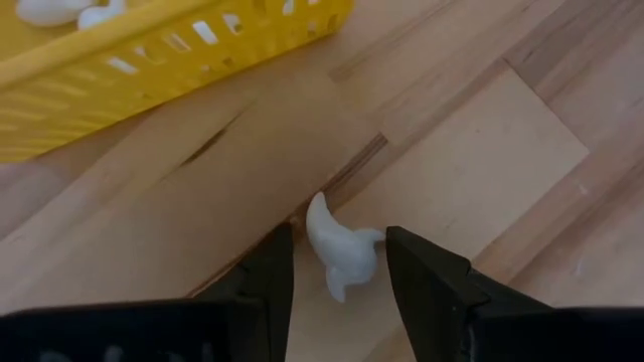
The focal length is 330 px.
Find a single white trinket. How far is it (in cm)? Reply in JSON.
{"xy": [338, 250], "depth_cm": 10.2}
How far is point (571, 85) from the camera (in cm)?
11.2
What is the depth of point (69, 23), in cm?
10.9
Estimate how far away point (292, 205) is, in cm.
11.0
